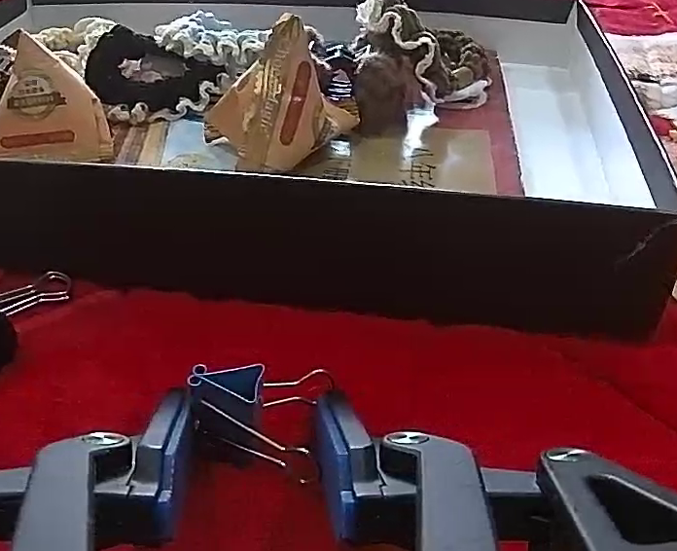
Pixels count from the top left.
Prompt: What's the camera's distance to the dark blue clip at (227, 396)? Reply in plain English.
Response: Roughly 5.5 inches.

Prompt: Distance of point (486, 253) from camera < 10 inches?
Response: Yes.

Prompt: point (1, 14) vs point (73, 460), which is further away
Reply in plain English.
Response: Point (1, 14) is more distant.

Prompt: Depth reading at point (70, 349)? Reply in plain English.
Response: It's 7.6 inches away.

